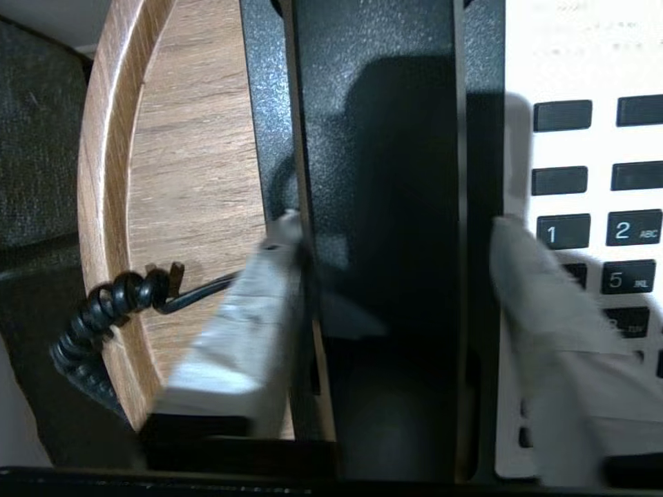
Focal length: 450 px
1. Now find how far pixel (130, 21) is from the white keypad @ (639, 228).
Straight-line distance, the white keypad @ (639, 228) to pixel (130, 21): 19.7cm.
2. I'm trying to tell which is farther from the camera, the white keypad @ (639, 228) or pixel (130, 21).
Comparing how far the white keypad @ (639, 228) and pixel (130, 21) are from the camera, the farther is pixel (130, 21).
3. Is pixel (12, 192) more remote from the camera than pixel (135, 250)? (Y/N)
Y.
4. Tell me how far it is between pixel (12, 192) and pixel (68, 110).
The actual distance between pixel (12, 192) and pixel (68, 110) is close to 16.8cm.
